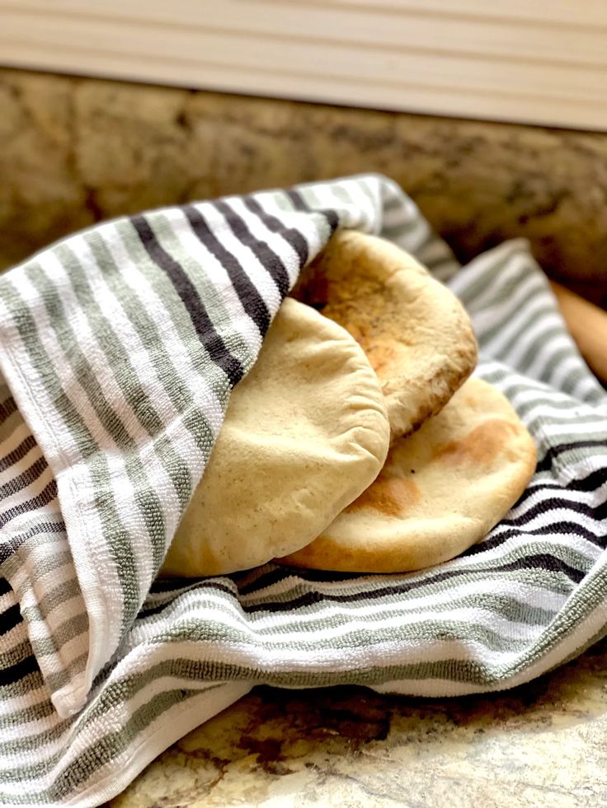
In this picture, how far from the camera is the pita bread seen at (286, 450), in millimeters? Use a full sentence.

From the lens, the pita bread seen at (286, 450) is about 628 mm away.

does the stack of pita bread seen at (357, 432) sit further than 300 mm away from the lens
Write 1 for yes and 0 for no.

1

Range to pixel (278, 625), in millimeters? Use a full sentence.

The distance from the camera to pixel (278, 625) is 614 mm.

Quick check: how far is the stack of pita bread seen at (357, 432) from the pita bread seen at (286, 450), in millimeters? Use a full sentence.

The estimated distance from the pita bread seen at (286, 450) to the stack of pita bread seen at (357, 432) is 37 mm.

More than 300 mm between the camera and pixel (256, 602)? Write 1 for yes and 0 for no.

1

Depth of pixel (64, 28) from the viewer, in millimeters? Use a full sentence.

The estimated depth of pixel (64, 28) from the camera is 852 mm.

